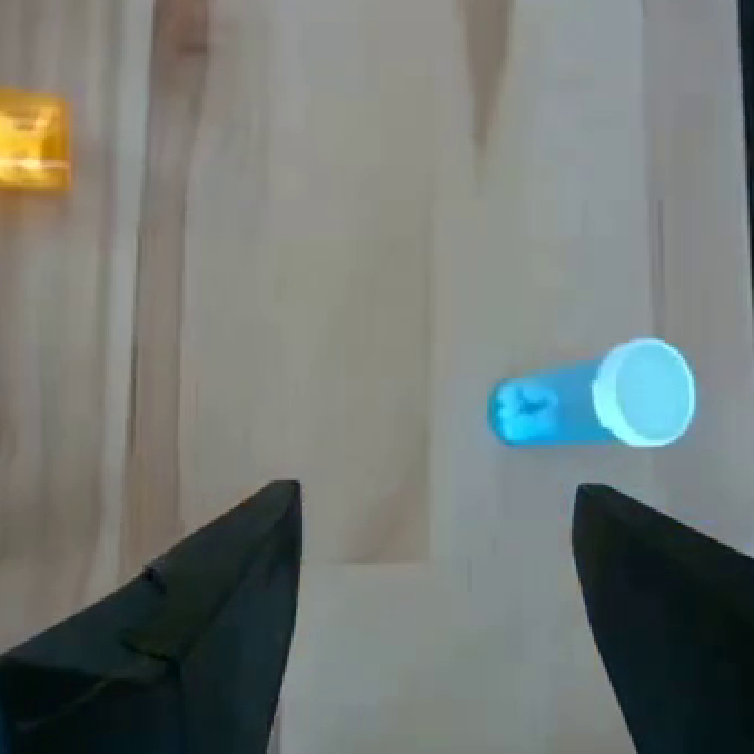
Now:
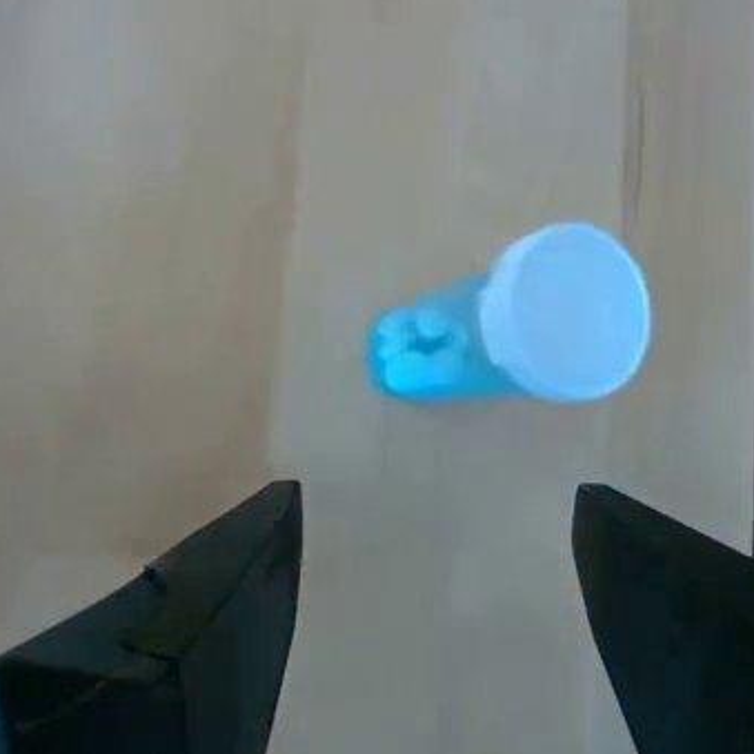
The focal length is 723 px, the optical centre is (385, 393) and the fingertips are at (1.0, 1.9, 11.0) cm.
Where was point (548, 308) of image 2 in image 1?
[634, 392]
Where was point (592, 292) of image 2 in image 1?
[659, 381]
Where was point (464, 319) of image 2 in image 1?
[557, 389]
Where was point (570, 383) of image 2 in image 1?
[648, 435]
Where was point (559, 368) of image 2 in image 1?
[640, 426]
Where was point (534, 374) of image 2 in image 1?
[627, 431]
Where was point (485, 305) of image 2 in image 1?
[595, 393]
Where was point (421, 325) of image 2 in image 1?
[526, 394]
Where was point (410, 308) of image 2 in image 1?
[515, 382]
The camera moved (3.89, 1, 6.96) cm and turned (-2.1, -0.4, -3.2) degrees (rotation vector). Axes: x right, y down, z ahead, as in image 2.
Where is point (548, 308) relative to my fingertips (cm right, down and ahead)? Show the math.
Match in image 1: (634, 392)
Lens distortion: small
Corrected for the turn = (634, 392) rotated by (2.1, 0.4, 3.2) degrees = (640, 380)
Shift in x = 640 − 548 = 92 px
Pixels from centre = 640 − 385 = 255 px
Depth = (focal length × move right − pixels from centre × move ahead) / shift = (723 × 3.89 − 255 × 6.96) / 92 = (2812.47 − 1774.8) / 92 = 1037.67 / 92 = 11.3 cm
Right of the camera = (x − centre x) × depth / focal length = (548 − 385) × 11.3 / 723 = 2.5 cm
Down from the camera = (y − centre y) × depth / focal length = (308 − 393) × 11.3 / 723 = -1.3 cm
Offset = (right, down, depth) − fingertips = (2.5, -1.3, 11.3) − (1.0, 1.9, 11.0) = (1.5, -3.2, 0.3) cm
Between the fingers? no
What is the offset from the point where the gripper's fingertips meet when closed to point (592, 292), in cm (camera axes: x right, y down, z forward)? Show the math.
Match in image 1: (659, 381)
Lens distortion: small
Corrected for the turn = (659, 381) rotated by (2.1, 0.4, 3.2) degrees = (666, 370)
Shift in y = 370 − 292 = 78 px
Pixels from centre = 370 − 393 = -23 px
Depth = (focal length × move down − pixels from centre × move ahead) / shift = (723 × 1 − (-23) × 6.96) / 78 = (723 − (-160.08)) / 78 = 883.08 / 78 = 11.3 cm
Right of the camera = (x − centre x) × depth / focal length = (592 − 385) × 11.3 / 723 = 3.2 cm
Down from the camera = (y − centre y) × depth / focal length = (292 − 393) × 11.3 / 723 = -1.6 cm
Offset = (right, down, depth) − fingertips = (3.2, -1.6, 11.3) − (1.0, 1.9, 11.0) = (2.2, -3.5, 0.3) cm
Between the fingers? no
